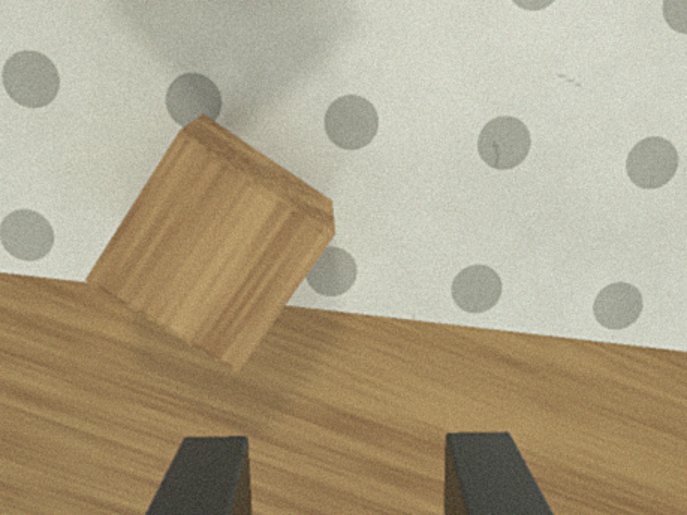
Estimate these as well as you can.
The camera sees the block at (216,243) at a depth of 15.2 centimetres.
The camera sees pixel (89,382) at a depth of 19.6 centimetres.
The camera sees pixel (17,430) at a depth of 19.9 centimetres.
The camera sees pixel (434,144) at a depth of 18.3 centimetres.
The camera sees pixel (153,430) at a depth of 20.0 centimetres.
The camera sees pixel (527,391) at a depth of 20.1 centimetres.
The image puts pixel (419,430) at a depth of 20.3 centimetres.
